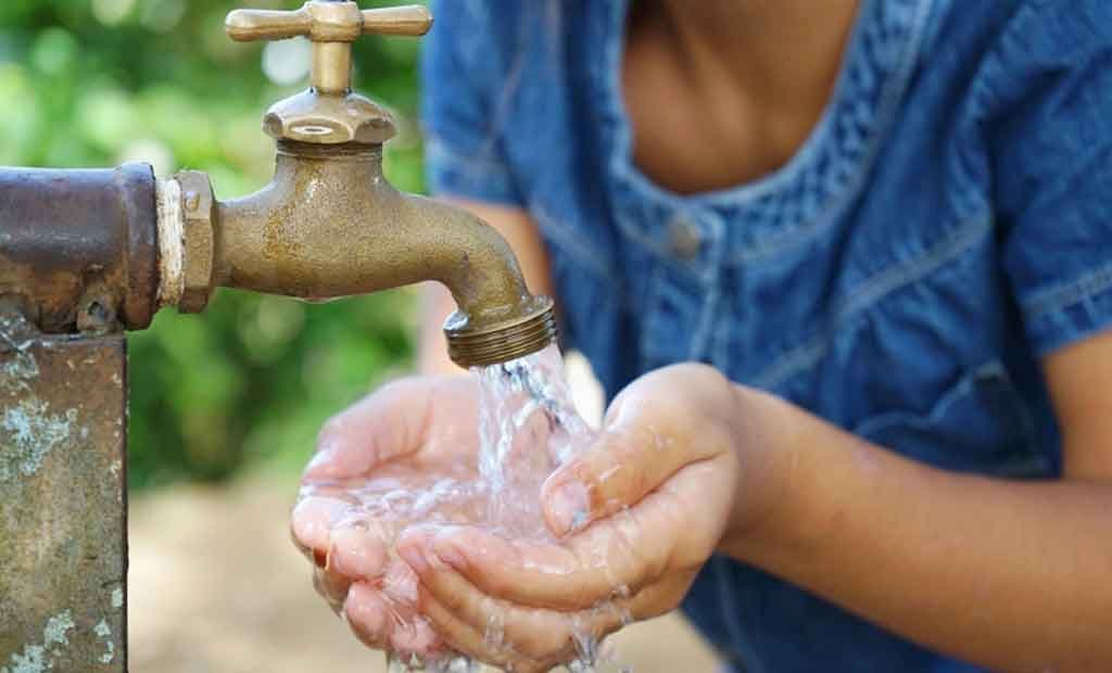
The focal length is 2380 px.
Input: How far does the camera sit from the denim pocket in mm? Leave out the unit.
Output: 931
